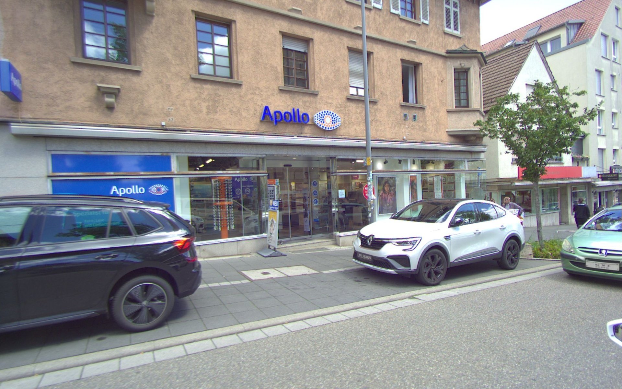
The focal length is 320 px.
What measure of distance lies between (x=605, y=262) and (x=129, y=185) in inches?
401

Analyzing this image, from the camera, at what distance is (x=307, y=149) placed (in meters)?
9.88

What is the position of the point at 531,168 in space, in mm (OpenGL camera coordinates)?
(6722, 856, -9844)

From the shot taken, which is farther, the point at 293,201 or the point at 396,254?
the point at 293,201

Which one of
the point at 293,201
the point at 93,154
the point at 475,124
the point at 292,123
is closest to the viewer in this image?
the point at 93,154

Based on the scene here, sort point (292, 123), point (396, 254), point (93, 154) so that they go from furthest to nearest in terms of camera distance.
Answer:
point (292, 123) > point (93, 154) > point (396, 254)

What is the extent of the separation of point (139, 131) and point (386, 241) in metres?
6.00

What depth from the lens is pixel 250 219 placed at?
42.0 feet

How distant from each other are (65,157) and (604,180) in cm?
3129

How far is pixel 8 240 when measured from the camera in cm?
313

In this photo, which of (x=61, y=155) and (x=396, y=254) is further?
(x=61, y=155)

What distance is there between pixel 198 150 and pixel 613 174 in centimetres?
2703

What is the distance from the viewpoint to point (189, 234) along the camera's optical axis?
419 cm

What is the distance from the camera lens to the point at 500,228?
7.14 m

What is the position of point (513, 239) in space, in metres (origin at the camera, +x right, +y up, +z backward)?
(4.61, -0.95, -7.35)

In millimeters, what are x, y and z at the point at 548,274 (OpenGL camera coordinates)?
(4930, -1563, -6692)

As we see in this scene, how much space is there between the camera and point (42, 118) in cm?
649

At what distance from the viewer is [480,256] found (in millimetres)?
6689

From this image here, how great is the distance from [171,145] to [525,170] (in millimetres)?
10319

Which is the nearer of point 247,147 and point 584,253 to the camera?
point 584,253

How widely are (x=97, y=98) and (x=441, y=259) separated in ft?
26.4

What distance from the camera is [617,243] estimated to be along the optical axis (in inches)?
243

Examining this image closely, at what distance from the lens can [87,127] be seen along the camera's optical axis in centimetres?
685
